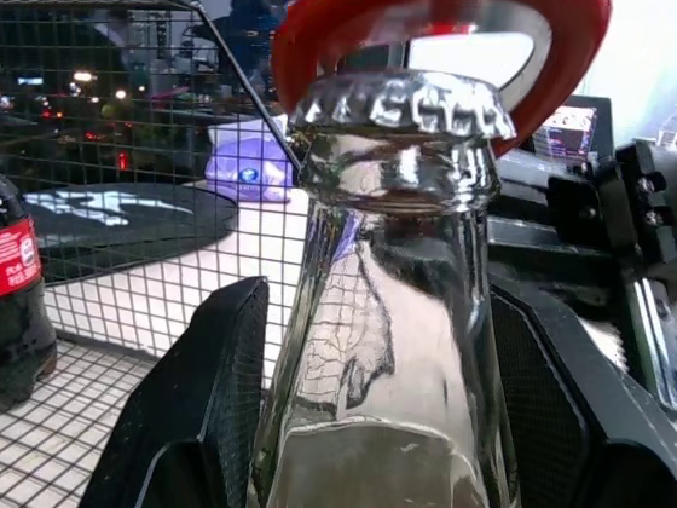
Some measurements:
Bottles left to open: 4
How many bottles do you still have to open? I have 4 bottles left to open.
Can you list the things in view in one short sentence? I can see a clear capped bottle, black gripper fingers, a red ring-like object, a dark bottle with a red label, a wire mesh, a purple and white package and a dark round object.
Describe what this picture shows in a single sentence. A clear bottle with a silver crimped cap stands between two black gripper fingers, with a red ring-shaped object above it and a wire mesh behind.
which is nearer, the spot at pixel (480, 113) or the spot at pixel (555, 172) the spot at pixel (480, 113)
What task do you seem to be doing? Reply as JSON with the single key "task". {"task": "handling a capped bottle, possibly to open it"}
